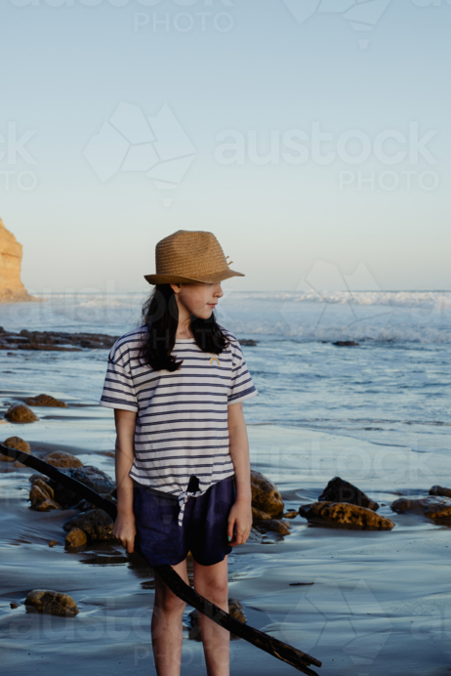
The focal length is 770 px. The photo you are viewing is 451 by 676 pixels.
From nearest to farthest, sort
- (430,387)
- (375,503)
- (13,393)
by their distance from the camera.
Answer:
(375,503)
(13,393)
(430,387)

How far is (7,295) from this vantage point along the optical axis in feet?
262

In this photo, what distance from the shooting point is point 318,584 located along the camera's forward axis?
14.3 feet

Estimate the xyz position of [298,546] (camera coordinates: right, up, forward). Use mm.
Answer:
(511, -1466, 5348)

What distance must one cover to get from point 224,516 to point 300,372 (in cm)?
1796

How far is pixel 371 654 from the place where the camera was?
3.35m

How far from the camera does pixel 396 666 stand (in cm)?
323

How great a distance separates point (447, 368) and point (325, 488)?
16020mm

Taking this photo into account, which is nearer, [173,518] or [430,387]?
[173,518]

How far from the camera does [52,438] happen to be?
8.73 meters

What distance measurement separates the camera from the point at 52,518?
5585 millimetres

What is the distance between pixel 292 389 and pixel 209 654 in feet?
45.7

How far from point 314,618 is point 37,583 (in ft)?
4.95

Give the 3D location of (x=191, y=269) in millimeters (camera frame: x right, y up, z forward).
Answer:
(-107, 218, 2481)

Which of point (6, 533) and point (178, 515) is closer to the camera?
point (178, 515)

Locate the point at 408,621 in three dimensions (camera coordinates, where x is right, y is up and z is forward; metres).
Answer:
(0.91, -1.41, 3.74)

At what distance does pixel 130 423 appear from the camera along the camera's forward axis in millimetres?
2468

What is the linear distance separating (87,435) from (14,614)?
558 centimetres

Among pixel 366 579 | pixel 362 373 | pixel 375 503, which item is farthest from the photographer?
pixel 362 373

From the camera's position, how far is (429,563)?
485 centimetres

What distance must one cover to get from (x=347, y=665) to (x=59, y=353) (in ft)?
73.8

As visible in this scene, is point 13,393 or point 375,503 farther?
point 13,393

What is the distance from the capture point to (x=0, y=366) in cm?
1891
